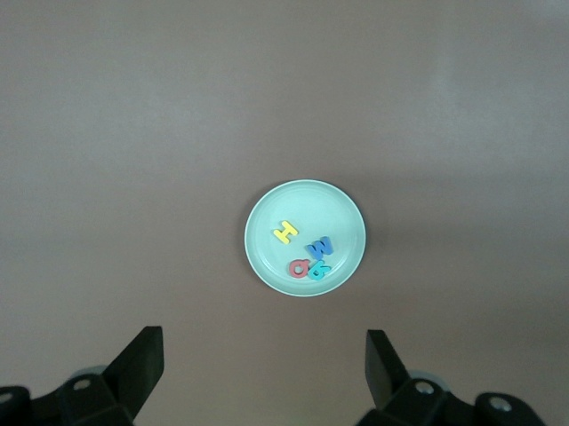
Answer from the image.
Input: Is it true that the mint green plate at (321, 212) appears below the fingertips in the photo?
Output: No.
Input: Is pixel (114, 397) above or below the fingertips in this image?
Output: Below.
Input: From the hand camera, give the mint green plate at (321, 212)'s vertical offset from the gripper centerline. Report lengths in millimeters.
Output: 32 mm up.
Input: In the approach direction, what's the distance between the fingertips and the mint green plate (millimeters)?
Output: 428 mm.
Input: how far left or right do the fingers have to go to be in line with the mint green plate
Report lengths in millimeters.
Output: 68 mm to the right.
